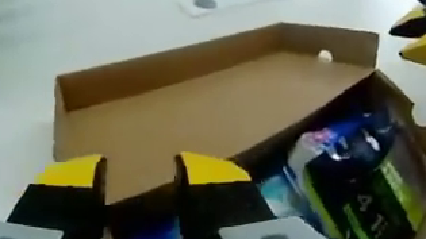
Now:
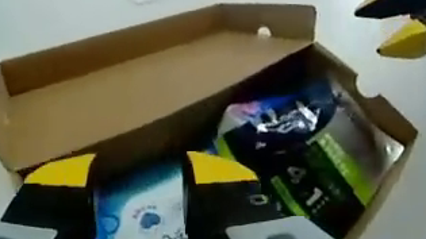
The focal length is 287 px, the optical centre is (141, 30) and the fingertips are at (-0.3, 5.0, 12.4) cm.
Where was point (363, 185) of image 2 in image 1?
[414, 211]
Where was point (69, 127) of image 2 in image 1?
[135, 148]
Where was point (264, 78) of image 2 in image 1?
[334, 106]
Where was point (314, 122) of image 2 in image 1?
[377, 150]
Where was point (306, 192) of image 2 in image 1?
[371, 218]
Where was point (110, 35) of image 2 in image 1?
[176, 53]
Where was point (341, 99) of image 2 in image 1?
[398, 127]
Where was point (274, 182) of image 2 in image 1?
[346, 210]
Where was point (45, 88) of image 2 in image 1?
[104, 104]
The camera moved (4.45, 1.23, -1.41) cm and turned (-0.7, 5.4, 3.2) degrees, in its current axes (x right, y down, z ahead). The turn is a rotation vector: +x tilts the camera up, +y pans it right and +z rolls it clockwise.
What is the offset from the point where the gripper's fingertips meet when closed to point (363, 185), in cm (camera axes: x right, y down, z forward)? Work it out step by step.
Match in image 1: (414, 211)
Lens distortion: too large to triangulate
Estimated depth ≈ 14.3 cm
Right of the camera ≈ 16.8 cm
Down from the camera ≈ 11.8 cm
From the fingertips = (right, down, depth) − fingertips = (16.8, 11.8, 14.3) − (-0.3, 5.0, 12.4) = (17.1, 6.8, 1.9) cm
Is that point where the fingertips would close? no
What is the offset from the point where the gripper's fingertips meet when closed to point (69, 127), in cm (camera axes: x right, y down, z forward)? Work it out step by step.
Match in image 1: (135, 148)
Lens distortion: too large to triangulate
Estimated depth ≈ 19.9 cm
Right of the camera ≈ -5.3 cm
Down from the camera ≈ 7.2 cm
From the fingertips = (right, down, depth) − fingertips = (-5.3, 7.2, 19.9) − (-0.3, 5.0, 12.4) = (-5.0, 2.2, 7.5) cm
Is that point where the fingertips would close? no
